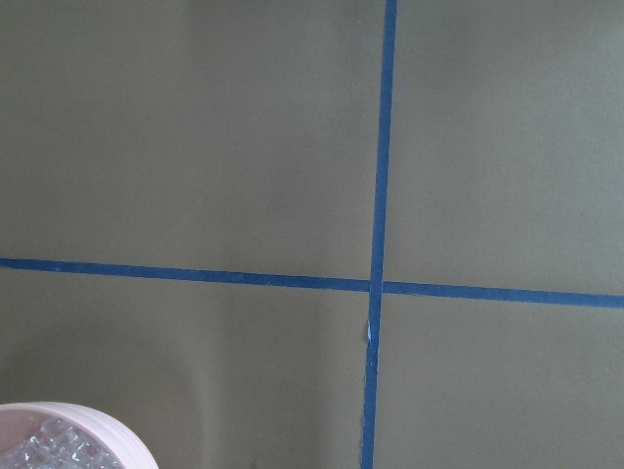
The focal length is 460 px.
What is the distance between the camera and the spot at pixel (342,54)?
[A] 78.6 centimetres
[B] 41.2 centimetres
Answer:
[B] 41.2 centimetres
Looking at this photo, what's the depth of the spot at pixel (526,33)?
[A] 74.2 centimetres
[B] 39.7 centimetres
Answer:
[B] 39.7 centimetres
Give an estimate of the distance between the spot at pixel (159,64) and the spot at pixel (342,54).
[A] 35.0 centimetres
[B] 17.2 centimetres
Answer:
[B] 17.2 centimetres
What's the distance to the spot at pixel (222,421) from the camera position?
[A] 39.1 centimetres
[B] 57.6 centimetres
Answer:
[A] 39.1 centimetres
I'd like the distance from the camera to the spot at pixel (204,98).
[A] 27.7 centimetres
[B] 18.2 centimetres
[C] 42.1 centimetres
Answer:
[C] 42.1 centimetres
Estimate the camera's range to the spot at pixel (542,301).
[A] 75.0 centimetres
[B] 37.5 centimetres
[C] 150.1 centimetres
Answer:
[B] 37.5 centimetres
